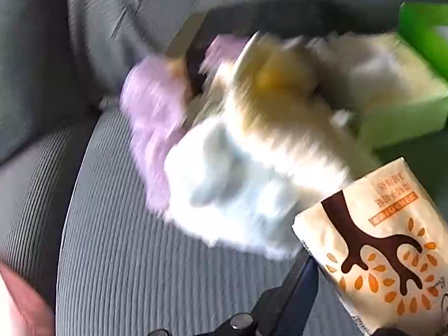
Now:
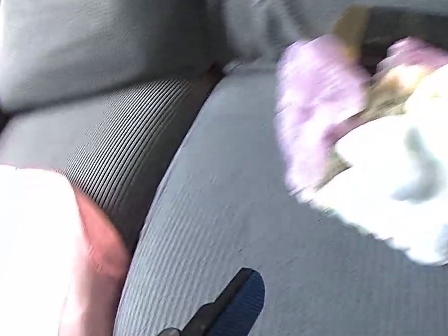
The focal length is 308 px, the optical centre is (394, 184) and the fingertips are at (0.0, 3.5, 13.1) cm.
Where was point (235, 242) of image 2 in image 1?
[121, 275]
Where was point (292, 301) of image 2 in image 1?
[172, 323]
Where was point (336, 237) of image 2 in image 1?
[196, 250]
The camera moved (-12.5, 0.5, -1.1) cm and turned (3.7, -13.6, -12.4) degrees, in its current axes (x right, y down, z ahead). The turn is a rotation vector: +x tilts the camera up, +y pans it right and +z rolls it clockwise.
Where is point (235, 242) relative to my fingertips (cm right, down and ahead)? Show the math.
In image 1: (121, 275)
Lens distortion: too large to triangulate
Estimated depth ≈ 21.7 cm
Right of the camera ≈ -12.6 cm
Down from the camera ≈ 4.5 cm
From the fingertips = (right, down, depth) - fingertips = (-12.6, 4.5, 21.7) - (0.0, 3.5, 13.1) = (-12.6, 1.0, 8.6) cm
If I closed now, would that point be between the fingertips? no
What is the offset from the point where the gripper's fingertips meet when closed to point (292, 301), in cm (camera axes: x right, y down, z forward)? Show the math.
In image 1: (172, 323)
Lens distortion: too large to triangulate
Estimated depth ≈ 19.4 cm
Right of the camera ≈ -7.1 cm
Down from the camera ≈ 8.1 cm
From the fingertips = (right, down, depth) - fingertips = (-7.1, 8.1, 19.4) - (0.0, 3.5, 13.1) = (-7.1, 4.6, 6.3) cm
If I closed now, would that point be between the fingertips? no
